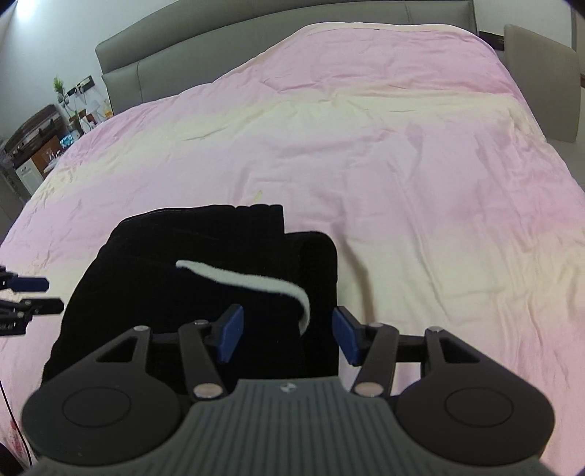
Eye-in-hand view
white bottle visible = false
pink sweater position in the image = no pink sweater visible
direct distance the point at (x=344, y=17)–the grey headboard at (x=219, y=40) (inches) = 21
